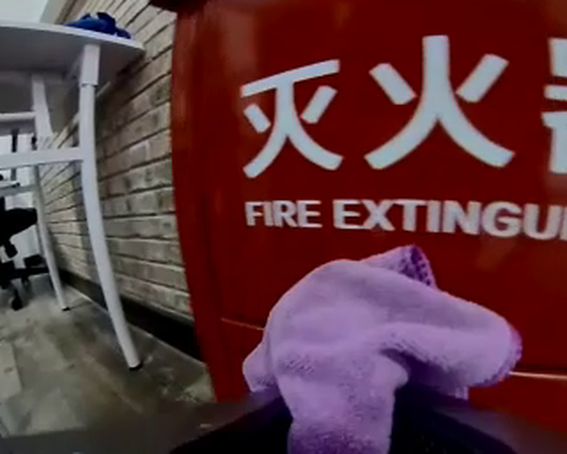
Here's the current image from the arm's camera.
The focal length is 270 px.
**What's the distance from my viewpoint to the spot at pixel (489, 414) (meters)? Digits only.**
0.046

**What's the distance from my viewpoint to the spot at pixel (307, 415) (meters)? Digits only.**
0.069

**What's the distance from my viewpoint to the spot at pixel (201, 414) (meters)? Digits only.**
0.064

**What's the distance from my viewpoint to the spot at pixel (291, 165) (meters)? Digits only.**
0.107

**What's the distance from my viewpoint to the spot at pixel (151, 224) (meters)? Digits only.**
0.640

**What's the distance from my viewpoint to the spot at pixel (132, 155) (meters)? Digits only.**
0.652

